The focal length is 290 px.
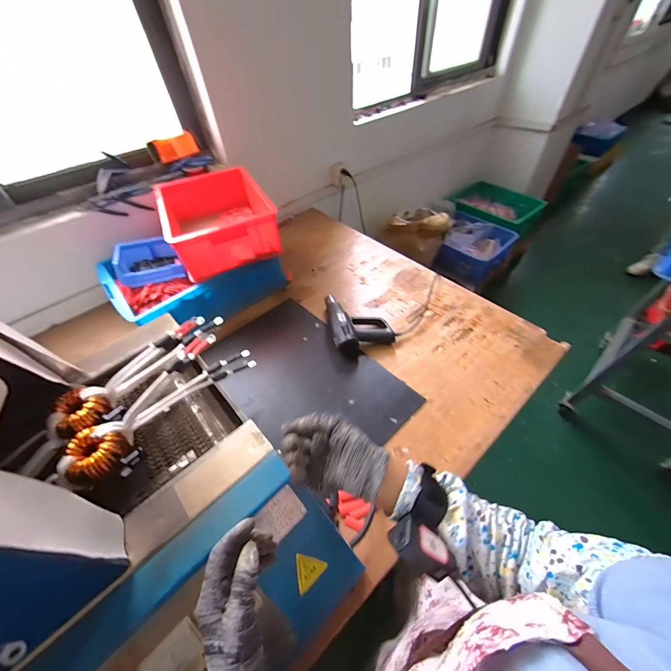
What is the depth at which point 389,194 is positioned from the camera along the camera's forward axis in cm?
211.0

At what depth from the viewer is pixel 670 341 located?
1906mm

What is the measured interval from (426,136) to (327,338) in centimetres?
167.9

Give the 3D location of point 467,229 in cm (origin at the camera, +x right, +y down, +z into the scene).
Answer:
(90.9, -73.4, 201.6)

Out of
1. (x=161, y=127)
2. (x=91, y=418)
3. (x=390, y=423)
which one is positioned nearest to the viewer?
(x=91, y=418)

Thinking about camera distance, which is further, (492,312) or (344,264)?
(344,264)

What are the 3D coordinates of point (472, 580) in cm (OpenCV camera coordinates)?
(14.8, 26.5, 31.7)

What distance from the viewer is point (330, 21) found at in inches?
40.16

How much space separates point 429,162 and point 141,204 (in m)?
1.78

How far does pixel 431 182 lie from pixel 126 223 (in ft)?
6.29

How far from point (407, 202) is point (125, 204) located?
181.9cm

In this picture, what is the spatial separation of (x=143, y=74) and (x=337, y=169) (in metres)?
0.80

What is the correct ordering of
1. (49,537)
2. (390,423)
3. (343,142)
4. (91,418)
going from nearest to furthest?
(49,537), (91,418), (390,423), (343,142)

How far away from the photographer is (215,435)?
1.755 ft

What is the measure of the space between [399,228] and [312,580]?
1.64m

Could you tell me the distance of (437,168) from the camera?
202.0 centimetres

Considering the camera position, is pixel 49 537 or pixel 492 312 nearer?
pixel 49 537

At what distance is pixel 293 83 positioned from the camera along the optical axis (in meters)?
1.14

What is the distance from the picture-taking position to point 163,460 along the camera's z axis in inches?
19.46

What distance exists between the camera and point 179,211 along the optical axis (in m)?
1.01

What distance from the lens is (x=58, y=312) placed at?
1.00m

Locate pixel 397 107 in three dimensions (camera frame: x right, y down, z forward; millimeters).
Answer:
(318, -1166, 1496)
